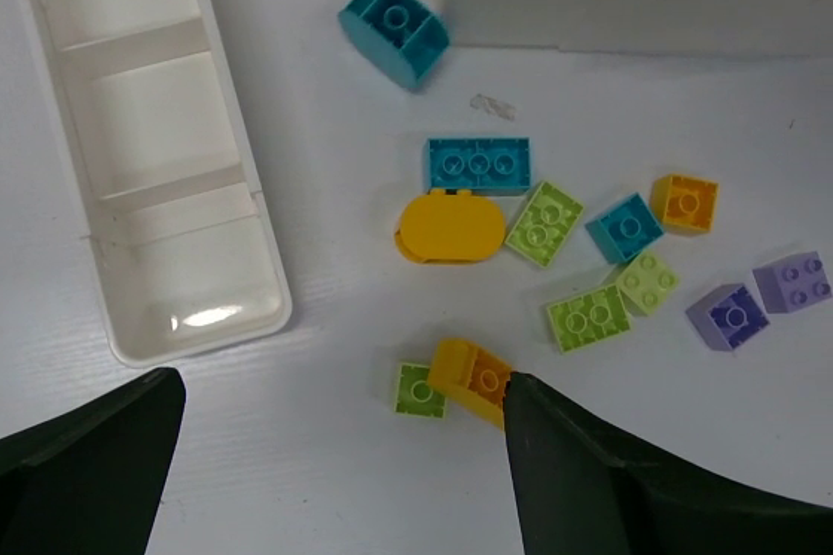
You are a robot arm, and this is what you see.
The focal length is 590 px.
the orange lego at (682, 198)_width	3.9 cm
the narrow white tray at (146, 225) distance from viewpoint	36.2 cm
